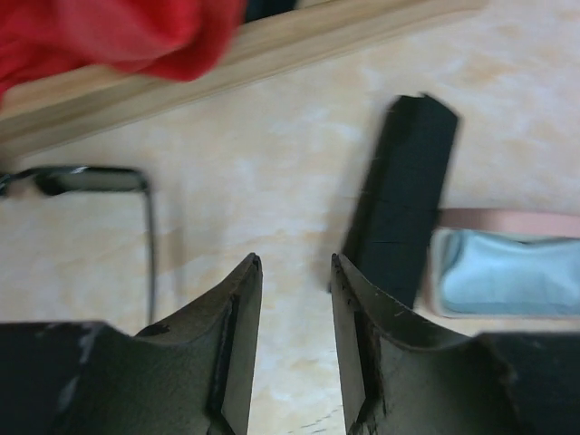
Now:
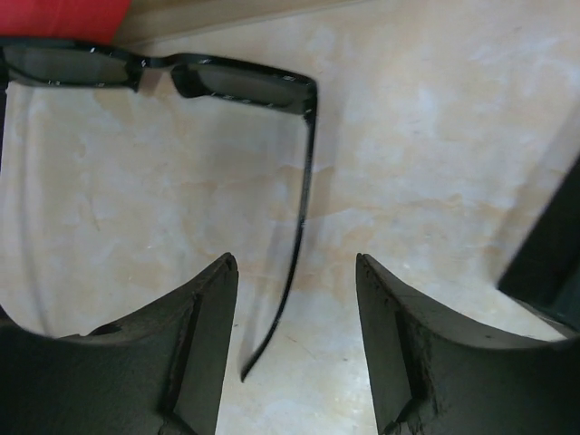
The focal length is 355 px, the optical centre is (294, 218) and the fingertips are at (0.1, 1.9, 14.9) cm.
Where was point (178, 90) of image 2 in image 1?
[44, 191]
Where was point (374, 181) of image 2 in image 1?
[217, 231]
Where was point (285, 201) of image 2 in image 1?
[146, 261]
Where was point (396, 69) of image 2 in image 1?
[216, 148]
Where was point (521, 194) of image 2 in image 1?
[328, 218]
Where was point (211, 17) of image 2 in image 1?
[62, 136]
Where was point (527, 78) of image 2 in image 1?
[312, 138]
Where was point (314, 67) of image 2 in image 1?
[154, 157]
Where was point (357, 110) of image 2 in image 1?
[194, 181]
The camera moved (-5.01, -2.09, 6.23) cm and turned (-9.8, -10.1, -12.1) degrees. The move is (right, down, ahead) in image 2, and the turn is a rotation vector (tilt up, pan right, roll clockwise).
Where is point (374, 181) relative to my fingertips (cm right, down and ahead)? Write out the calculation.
Match in image 1: (217, 231)
Lens distortion: small
Corrected for the turn = (217, 231) rotated by (9.8, 10.1, 12.1) degrees = (285, 161)
Disparity in x = 285 − 374 = -89 px
Pixels from centre = 285 − 294 = -9 px
Depth = (focal length × move right − pixels from centre × move ahead) / disparity = (355 × (-5.01) − (-9) × 6.23) / (-89) = (-1778.55 − (-56.07)) / (-89) = -1722.48 / (-89) = 19.4 cm
Right of the camera = (x − centre x) × depth / focal length = (374 − 294) × 19.4 / 355 = 4.4 cm
Down from the camera = (y − centre y) × depth / focal length = (181 − 218) × 19.4 / 355 = -2.0 cm
Offset = (right, down, depth) − fingertips = (4.4, -2.0, 19.4) − (0.1, 1.9, 14.9) = (4.3, -3.9, 4.5) cm
Would the fingertips close on that exact spot? no
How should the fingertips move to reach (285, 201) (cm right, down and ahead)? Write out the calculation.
Match in image 1: (146, 261)
Lens distortion: small
Corrected for the turn = (146, 261) rotated by (9.8, 10.1, 12.1) degrees = (216, 176)
Disparity in x = 216 − 285 = -69 px
Pixels from centre = 216 − 294 = -78 px
Depth = (focal length × move right − pixels from centre × move ahead) / disparity = (355 × (-5.01) − (-78) × 6.23) / (-69) = (-1778.55 − (-485.94)) / (-69) = -1292.61 / (-69) = 18.7 cm
Right of the camera = (x − centre x) × depth / focal length = (285 − 294) × 18.7 / 355 = -0.5 cm
Down from the camera = (y − centre y) × depth / focal length = (201 − 218) × 18.7 / 355 = -0.9 cm
Offset = (right, down, depth) − fingertips = (-0.5, -0.9, 18.7) − (0.1, 1.9, 14.9) = (-0.6, -2.8, 3.8) cm
Would the fingertips close on that exact spot? no
